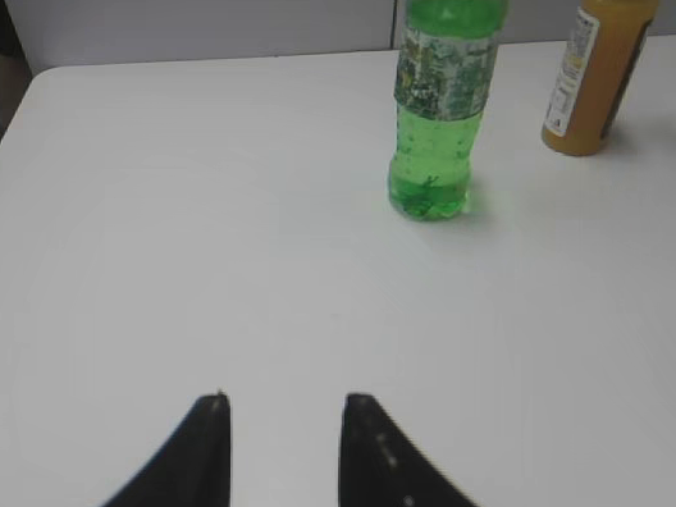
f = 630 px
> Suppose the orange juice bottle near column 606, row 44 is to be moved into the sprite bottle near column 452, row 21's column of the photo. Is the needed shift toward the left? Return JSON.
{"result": "yes"}
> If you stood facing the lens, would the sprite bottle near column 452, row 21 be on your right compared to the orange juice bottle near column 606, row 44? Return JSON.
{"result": "yes"}
